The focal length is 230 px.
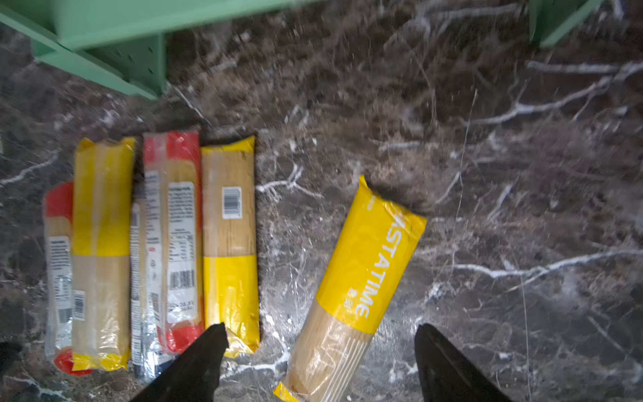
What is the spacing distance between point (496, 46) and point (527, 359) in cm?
32.7

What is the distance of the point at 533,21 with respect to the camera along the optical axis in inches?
9.54

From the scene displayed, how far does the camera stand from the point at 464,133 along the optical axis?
10.25 inches

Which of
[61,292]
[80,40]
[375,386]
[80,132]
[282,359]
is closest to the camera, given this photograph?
[80,40]

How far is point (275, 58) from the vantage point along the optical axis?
310mm

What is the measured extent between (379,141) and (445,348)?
240 mm

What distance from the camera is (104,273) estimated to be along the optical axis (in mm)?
308

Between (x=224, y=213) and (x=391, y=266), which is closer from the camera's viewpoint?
(x=391, y=266)

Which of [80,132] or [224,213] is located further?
[80,132]

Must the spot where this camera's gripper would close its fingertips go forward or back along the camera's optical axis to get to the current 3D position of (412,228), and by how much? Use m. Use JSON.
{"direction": "forward", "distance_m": 0.157}

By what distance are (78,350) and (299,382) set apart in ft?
1.049

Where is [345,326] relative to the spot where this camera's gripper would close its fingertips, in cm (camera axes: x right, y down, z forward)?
(3.1, 7.6, 16.2)

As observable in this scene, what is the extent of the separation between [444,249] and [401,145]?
12.6 cm

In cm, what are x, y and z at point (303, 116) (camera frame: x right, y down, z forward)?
(-2.0, -11.4, 30.1)

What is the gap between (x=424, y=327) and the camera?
83mm

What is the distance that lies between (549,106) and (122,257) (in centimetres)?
55.7

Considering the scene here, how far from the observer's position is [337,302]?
260 mm

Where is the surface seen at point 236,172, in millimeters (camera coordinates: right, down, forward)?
(-108, -43, 294)

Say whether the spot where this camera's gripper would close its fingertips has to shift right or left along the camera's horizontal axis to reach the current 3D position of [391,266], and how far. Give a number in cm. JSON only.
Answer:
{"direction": "right", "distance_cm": 8.2}

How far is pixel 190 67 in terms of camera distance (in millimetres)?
338

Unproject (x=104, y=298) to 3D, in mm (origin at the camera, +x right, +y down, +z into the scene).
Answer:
(-294, 116, 307)

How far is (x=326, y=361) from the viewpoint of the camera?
26.1cm

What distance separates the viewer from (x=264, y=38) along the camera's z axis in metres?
0.314

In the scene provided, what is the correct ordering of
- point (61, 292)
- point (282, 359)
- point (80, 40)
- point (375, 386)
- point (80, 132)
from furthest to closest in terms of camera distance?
1. point (80, 132)
2. point (61, 292)
3. point (282, 359)
4. point (375, 386)
5. point (80, 40)

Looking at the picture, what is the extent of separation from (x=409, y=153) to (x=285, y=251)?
19.7cm

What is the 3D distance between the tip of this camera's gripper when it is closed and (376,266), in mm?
171

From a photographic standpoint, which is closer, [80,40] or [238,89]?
[80,40]
